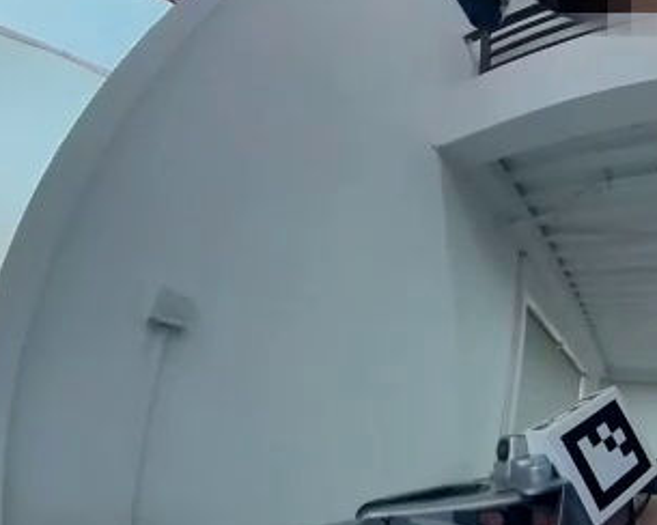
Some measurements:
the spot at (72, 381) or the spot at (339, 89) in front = the spot at (72, 381)
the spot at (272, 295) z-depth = 0.932 metres
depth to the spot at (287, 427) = 0.846 metres
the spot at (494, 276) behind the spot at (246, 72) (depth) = 0.902 metres
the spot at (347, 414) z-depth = 0.989 metres
